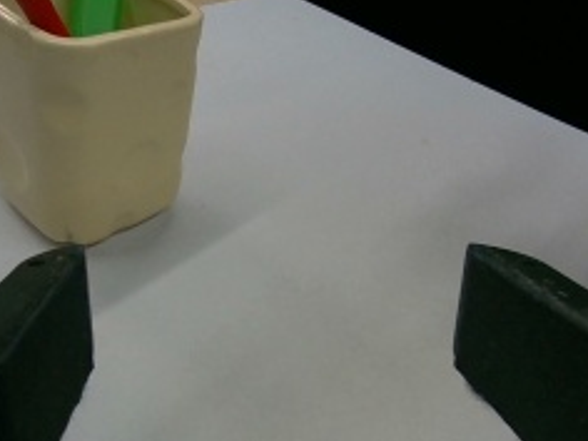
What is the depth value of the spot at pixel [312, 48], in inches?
21.1
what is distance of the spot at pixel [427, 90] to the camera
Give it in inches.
20.2
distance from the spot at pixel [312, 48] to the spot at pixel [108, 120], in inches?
14.0
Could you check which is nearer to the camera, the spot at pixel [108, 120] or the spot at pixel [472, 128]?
spot at pixel [108, 120]
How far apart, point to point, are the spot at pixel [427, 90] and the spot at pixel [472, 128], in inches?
2.4
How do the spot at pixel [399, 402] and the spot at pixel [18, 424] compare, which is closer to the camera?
spot at pixel [18, 424]
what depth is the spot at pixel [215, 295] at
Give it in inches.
10.4
